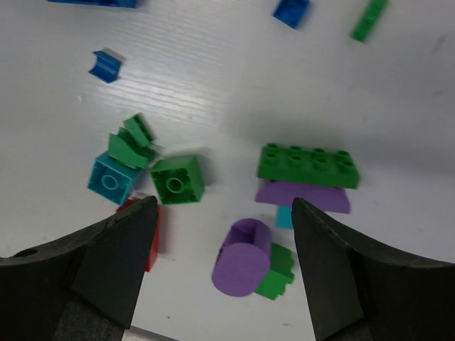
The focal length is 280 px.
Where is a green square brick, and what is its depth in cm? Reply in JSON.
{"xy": [178, 180], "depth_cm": 20.6}
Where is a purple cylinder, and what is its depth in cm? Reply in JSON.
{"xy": [243, 258], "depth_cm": 21.7}
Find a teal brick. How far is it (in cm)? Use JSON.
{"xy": [110, 180], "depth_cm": 22.2}
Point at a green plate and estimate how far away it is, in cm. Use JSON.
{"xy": [307, 165], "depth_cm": 18.1}
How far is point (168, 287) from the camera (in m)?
0.298
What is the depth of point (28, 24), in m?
0.194
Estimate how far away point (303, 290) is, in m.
0.266
